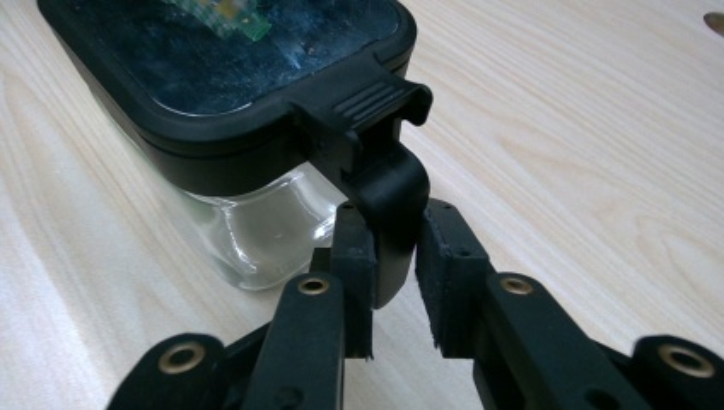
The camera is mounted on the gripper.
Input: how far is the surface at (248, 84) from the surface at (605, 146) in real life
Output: 21.2 cm
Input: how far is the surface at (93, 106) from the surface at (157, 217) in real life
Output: 7.7 cm
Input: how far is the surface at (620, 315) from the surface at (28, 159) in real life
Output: 26.2 cm
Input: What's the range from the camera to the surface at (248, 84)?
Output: 7.0 cm
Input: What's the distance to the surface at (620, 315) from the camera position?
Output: 15.4 cm
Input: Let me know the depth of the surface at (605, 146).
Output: 20.9 cm
